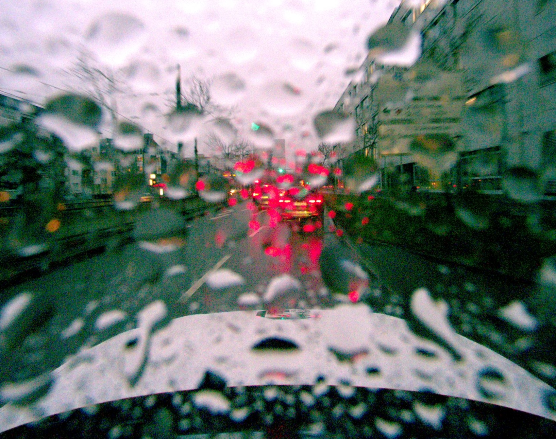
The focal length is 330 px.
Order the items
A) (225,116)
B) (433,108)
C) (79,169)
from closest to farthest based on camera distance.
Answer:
(433,108) < (225,116) < (79,169)

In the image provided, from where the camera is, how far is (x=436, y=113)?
9.61 m

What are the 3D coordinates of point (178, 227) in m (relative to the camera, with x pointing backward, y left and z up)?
(-12.84, 3.83, -0.29)

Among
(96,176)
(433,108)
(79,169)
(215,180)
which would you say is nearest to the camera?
(433,108)

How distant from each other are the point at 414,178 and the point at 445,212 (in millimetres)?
21332

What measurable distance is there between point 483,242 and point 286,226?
22.0 feet

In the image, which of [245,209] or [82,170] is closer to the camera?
[245,209]

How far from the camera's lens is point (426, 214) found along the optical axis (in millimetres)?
11560

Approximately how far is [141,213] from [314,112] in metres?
7.40

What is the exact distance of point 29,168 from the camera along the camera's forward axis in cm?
3757

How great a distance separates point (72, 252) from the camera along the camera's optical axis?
24.8ft

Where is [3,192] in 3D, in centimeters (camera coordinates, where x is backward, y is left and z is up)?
(-4795, 3990, 394)

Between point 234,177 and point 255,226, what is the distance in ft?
97.5

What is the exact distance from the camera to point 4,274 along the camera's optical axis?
5759 mm

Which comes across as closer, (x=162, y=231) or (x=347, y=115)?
(x=347, y=115)

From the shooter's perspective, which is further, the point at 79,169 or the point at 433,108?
the point at 79,169

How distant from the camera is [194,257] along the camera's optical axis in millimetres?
7490

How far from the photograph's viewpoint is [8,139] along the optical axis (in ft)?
137

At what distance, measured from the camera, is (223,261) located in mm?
7223

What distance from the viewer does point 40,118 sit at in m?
54.7

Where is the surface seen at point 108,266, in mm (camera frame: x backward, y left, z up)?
(-6740, 3384, -911)

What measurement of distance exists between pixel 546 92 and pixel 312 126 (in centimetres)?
1258

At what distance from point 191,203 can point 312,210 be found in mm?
9517
